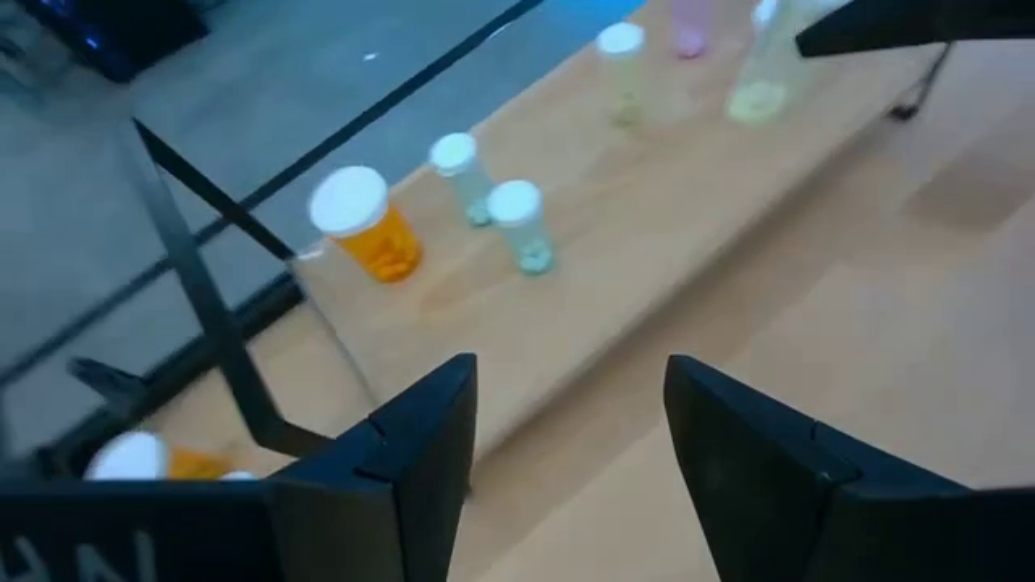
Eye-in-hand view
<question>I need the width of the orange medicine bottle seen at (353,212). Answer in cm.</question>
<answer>About 3.8 cm.</answer>
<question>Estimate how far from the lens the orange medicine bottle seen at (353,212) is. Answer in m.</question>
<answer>The depth is 0.289 m.</answer>
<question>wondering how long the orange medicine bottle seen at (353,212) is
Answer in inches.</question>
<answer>Best guess, 3.0 in.</answer>
